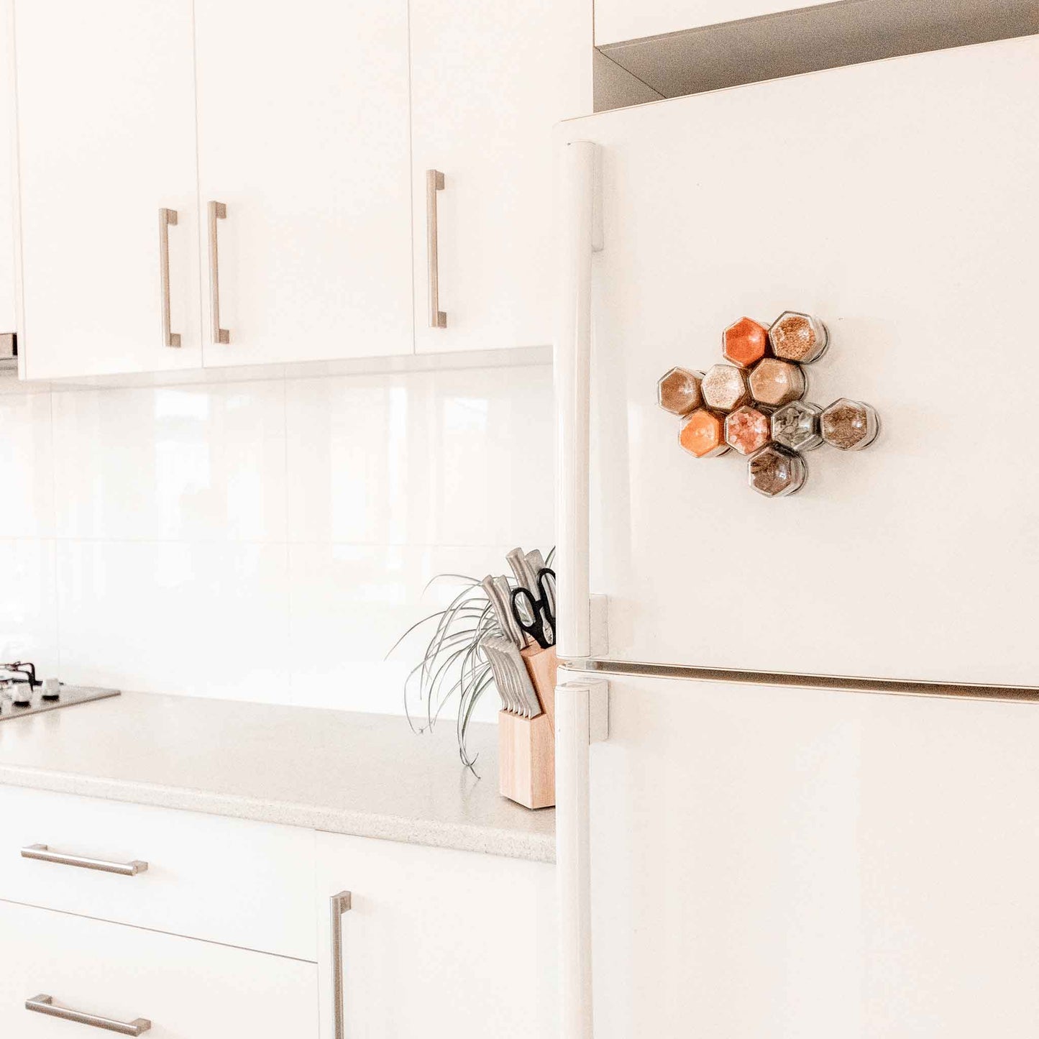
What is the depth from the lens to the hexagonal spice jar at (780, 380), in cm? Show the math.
Edges: (747, 383), (806, 383)
Actual size parallel to the image plane ≈ 5.4 cm
Size in pixels = 806 - 747 = 59 px
Focal length ≈ 1080 px
Depth = focal length · actual size / size in pixels = 1080 · 5.4 / 59 = 98.8 cm
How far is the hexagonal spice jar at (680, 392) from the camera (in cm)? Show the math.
Edges: (679, 367), (679, 417)
Actual size parallel to the image plane ≈ 4.8 cm
Size in pixels = 417 - 367 = 50 px
Depth = focal length · actual size / size in pixels = 1080 · 4.8 / 50 = 103.7 cm
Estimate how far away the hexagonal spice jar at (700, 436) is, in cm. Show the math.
Edges: (678, 433), (724, 433)
Actual size parallel to the image plane ≈ 4.4 cm
Size in pixels = 724 - 678 = 46 px
Depth = focal length · actual size / size in pixels = 1080 · 4.4 / 46 = 103.3 cm
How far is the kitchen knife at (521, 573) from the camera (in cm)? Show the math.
Edges: (533, 550), (533, 593)
Actual size parallel to the image plane ≈ 6.1 cm
Size in pixels = 593 - 550 = 43 px
Depth = focal length · actual size / size in pixels = 1080 · 6.1 / 43 = 153.2 cm
